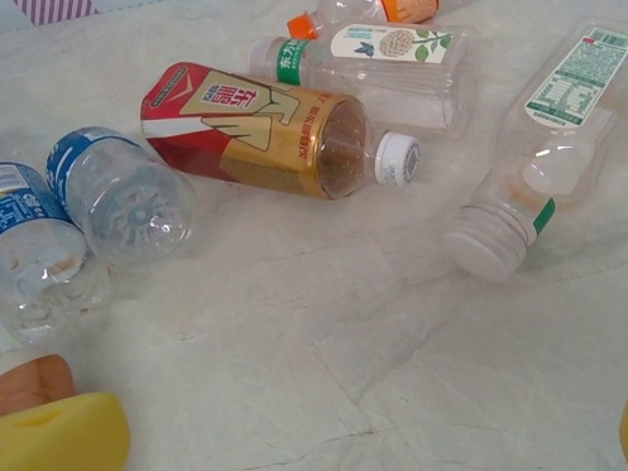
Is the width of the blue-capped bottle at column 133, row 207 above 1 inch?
yes
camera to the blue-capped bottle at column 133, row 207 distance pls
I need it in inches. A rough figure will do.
11
